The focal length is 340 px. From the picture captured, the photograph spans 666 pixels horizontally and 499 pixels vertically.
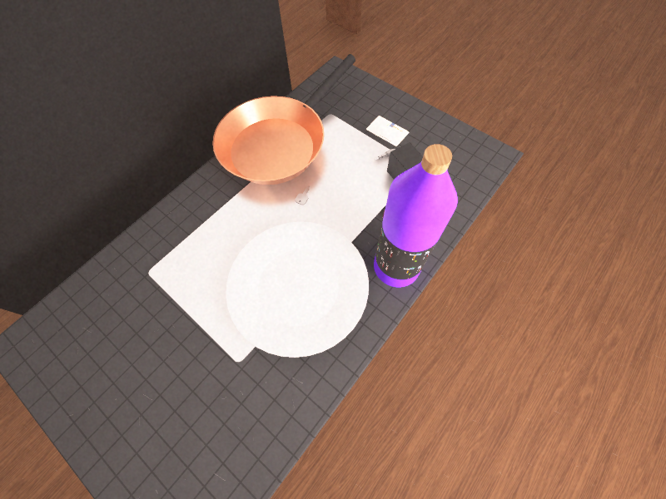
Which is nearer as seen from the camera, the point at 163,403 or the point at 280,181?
the point at 163,403

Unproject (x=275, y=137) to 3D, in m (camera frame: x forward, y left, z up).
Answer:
(0.792, 0.133, 0.258)

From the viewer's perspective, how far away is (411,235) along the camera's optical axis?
17.95 inches

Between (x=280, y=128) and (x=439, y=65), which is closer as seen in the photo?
(x=280, y=128)

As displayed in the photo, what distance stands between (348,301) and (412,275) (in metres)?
0.121

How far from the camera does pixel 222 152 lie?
74.8 centimetres

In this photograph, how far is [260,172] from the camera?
74.9 cm

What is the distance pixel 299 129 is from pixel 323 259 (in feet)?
1.104

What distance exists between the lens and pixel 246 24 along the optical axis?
89.0 cm

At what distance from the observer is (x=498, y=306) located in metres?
1.300

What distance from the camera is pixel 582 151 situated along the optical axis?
5.271 ft

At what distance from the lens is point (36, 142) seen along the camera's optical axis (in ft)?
2.194

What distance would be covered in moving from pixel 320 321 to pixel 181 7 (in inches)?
28.56

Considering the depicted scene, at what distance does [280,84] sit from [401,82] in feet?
3.155

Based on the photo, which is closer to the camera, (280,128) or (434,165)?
(434,165)

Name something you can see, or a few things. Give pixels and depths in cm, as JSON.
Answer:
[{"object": "pan", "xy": [273, 135], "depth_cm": 79.5}, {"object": "card", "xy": [387, 130], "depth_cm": 80.0}, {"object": "bottle", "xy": [415, 217], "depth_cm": 42.3}, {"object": "plate", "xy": [297, 289], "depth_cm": 63.2}]

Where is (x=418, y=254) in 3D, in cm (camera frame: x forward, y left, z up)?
(50.5, -12.5, -0.7)

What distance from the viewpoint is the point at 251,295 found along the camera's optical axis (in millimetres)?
625
